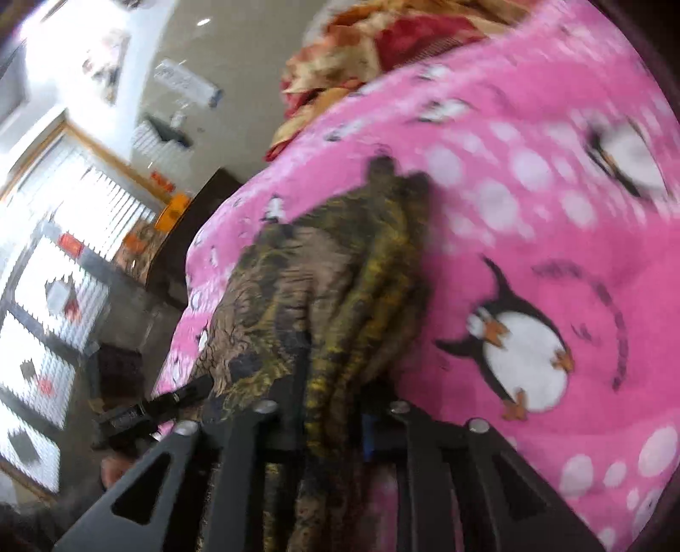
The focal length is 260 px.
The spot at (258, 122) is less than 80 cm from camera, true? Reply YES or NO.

NO

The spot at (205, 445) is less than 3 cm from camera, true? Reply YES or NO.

NO

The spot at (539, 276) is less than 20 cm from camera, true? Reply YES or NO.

YES

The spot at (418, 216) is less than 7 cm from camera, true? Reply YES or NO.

NO

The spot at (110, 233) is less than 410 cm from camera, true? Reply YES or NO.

YES

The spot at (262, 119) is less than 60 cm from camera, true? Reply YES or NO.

NO

